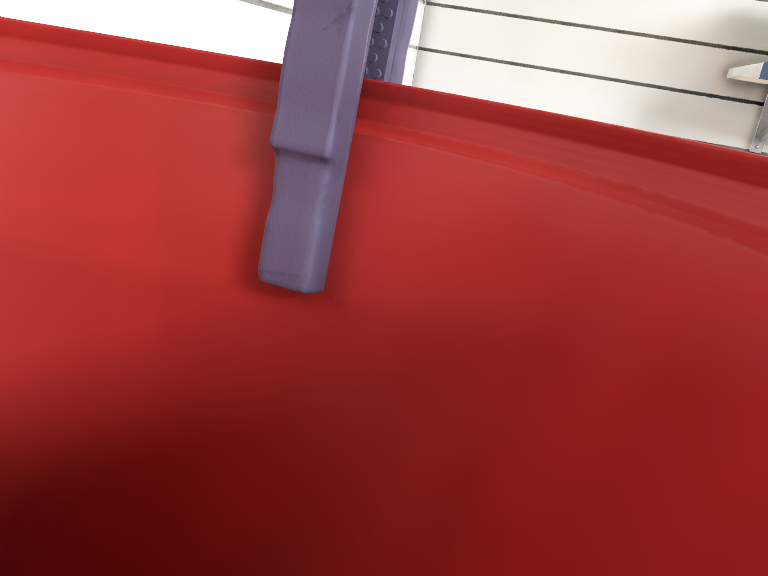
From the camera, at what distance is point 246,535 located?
0.724ft

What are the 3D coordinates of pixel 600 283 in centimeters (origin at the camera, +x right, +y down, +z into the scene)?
(4.5, -0.1, 14.3)

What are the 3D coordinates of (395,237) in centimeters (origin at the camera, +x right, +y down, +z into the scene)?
(0.3, -1.4, 18.7)

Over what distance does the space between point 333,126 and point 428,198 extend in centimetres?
3.1

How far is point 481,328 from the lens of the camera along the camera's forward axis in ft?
0.556

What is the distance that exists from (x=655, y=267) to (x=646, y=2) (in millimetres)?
1558

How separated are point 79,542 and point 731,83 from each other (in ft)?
5.208

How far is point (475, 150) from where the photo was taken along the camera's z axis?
0.576 feet

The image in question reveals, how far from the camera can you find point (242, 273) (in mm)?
208

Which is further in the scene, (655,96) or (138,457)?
(655,96)

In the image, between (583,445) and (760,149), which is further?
(760,149)

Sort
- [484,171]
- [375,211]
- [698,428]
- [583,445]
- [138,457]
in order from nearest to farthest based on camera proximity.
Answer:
[698,428] < [583,445] < [484,171] < [375,211] < [138,457]

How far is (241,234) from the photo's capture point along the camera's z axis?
0.207 meters

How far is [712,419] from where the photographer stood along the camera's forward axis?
0.369 feet

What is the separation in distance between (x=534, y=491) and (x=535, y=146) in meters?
0.080

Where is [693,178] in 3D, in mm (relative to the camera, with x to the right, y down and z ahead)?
(59, -21, 133)

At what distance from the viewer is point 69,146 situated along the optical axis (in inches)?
7.96

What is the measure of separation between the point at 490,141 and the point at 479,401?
6.5cm

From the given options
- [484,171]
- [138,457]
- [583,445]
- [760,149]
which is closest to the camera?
[583,445]

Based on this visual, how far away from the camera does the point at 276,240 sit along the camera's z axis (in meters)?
0.188

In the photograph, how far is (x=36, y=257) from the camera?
20.7 cm

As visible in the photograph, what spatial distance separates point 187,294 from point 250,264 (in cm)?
2.3

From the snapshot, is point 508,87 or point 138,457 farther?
point 508,87
